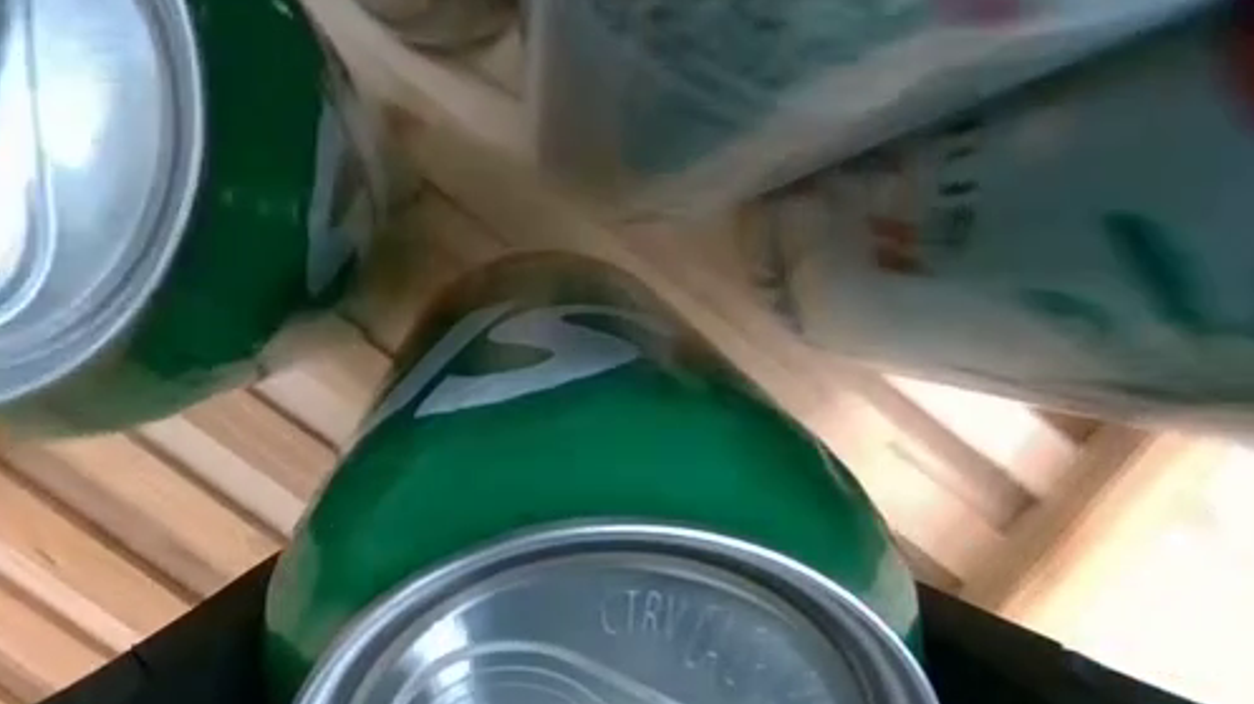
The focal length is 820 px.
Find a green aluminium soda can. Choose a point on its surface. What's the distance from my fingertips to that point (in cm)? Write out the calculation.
Where the fingertips would meet: at (589, 576), depth ≈ 10.9 cm
Green aluminium soda can: at (591, 611), depth ≈ 6.5 cm
Forward = object depth - fingertip depth = 6.5 - 10.9 = -4.4 cm
Right of the fingertips ≈ -0.4 cm
Down from the fingertips ≈ -0.5 cm
Total distance = √(forward² + right² + down²) = √((-4.4)² + (-0.4)² + (-0.5)²) = 4.4 cm
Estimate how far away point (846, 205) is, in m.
0.120
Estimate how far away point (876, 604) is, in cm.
6.7
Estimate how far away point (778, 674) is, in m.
0.066
